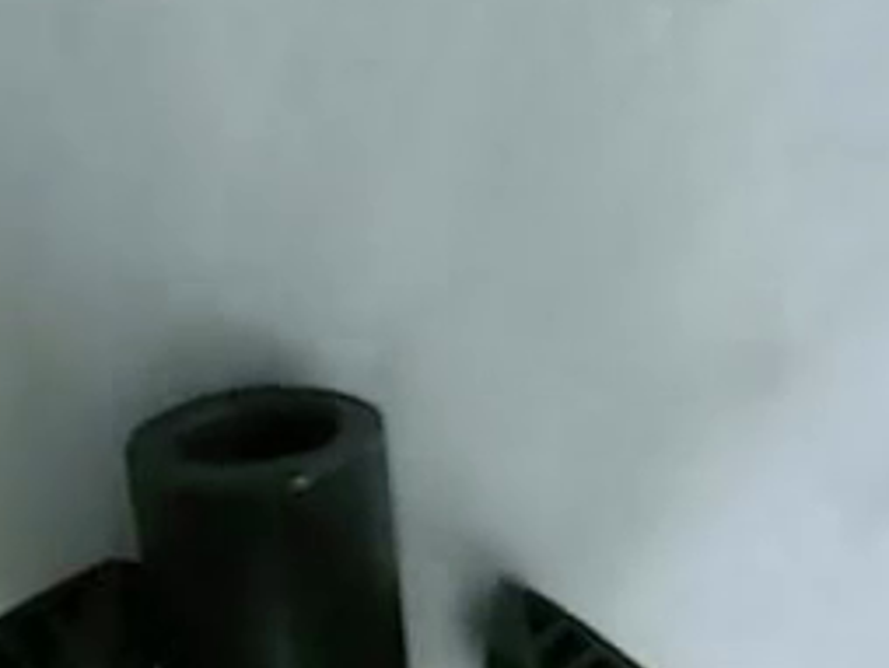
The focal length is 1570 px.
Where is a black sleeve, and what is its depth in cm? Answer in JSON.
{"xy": [281, 606], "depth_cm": 12.2}
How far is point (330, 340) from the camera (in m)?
0.14
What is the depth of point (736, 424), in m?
0.14
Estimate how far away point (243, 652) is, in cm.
12.4
